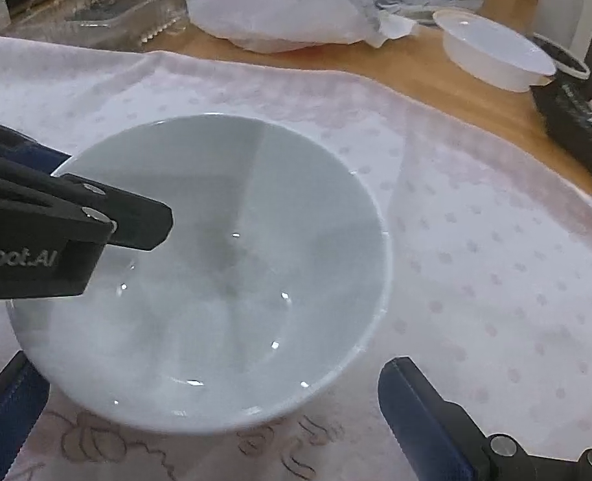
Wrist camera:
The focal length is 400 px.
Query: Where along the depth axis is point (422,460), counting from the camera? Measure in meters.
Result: The camera is 0.082 meters from point (422,460).
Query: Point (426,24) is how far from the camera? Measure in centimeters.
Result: Roughly 78.2 centimeters.
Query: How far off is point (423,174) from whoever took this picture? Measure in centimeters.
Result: Somewhere near 23.3 centimeters.
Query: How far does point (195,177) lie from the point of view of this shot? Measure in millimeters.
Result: About 154 millimeters from the camera.
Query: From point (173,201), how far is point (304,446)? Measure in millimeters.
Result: It comes to 107 millimeters.
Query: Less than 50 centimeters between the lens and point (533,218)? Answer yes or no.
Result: yes
